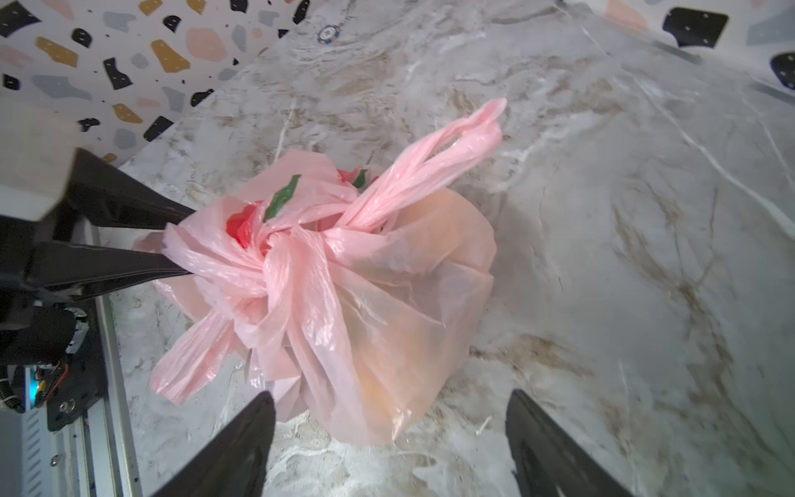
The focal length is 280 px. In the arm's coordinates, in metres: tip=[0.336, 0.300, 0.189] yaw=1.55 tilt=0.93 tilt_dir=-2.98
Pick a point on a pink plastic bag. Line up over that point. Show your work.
Pink plastic bag: pixel (343, 292)
Spot straight below the gripper: (435, 391)
Gap right in the image ~ -0.035 m
Gap up in the image ~ 0.049 m
Image right, in the arm's axes = (cos(yaw), sin(yaw)) = (cos(1.55), sin(1.55)) = (0.021, 1.000)
Image up, in the arm's axes = (-sin(yaw), cos(yaw)) = (-1.000, 0.021)
Move = gap right * image right + gap up * image up = -0.035 * (0.021, 1.000) + 0.049 * (-1.000, 0.021) = (-0.050, -0.034) m
Goal = tip + move = (0.336, 0.300) + (-0.050, -0.034) = (0.286, 0.266) m
Length of the move = sqrt((-0.050)**2 + (-0.034)**2) = 0.060 m
Lined up before the move (within 0.02 m)? 0.060 >= 0.02, so no
